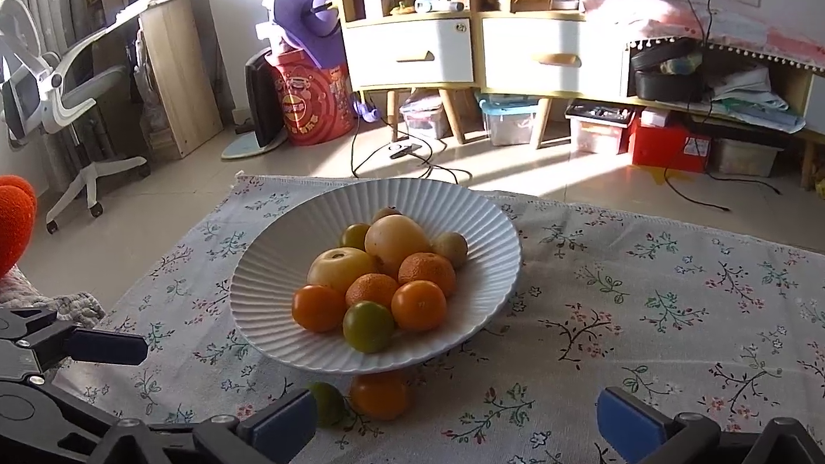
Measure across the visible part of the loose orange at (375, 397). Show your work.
True size ≈ 3.5 cm
Opposite edges: (350, 401), (410, 393)
Apparent size = √((410 − 350)² + (401 − 393)²) = 61 px
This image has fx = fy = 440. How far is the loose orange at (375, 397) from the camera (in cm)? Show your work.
Depth = focal length × true size / apparent size = 440 × 3.5 / 61 = 25.2 cm
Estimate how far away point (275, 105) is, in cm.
130.6
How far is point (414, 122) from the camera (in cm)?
126.3
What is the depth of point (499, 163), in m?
1.15
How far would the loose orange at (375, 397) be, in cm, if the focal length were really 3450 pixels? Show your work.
Depth = focal length × true size / apparent size = 3450 × 3.5 / 61 = 198.0 cm
